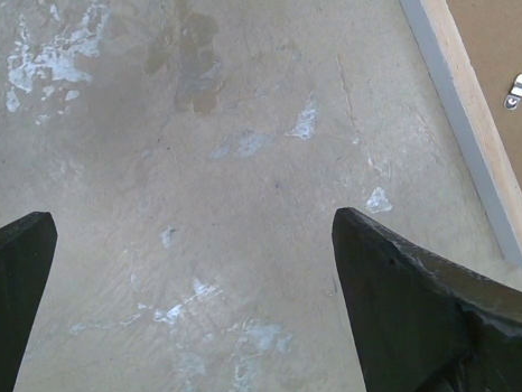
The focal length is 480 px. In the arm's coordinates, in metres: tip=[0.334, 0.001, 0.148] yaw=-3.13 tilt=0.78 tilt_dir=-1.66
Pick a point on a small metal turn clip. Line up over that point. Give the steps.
Small metal turn clip: at (519, 90)
Where the gripper would land: (180, 169)
Error right in the image ≈ 0.217 m
Error up in the image ≈ 0.049 m
Image right, in the arm's axes = (cos(yaw), sin(yaw)) = (cos(-3.13), sin(-3.13)) = (-1.000, -0.012)
Image up, in the arm's axes = (-sin(yaw), cos(yaw)) = (0.012, -1.000)
Move = error right × image right + error up × image up = 0.217 × (-1.000, -0.012) + 0.049 × (0.012, -1.000) = (-0.216, -0.052) m
Target = tip + move = (0.334, 0.001) + (-0.216, -0.052) = (0.118, -0.051) m
Length of the move = √((-0.216)² + (-0.052)²) = 0.222 m
Lined up before the move (within 0.02 m)? 0.222 ≥ 0.02, so no
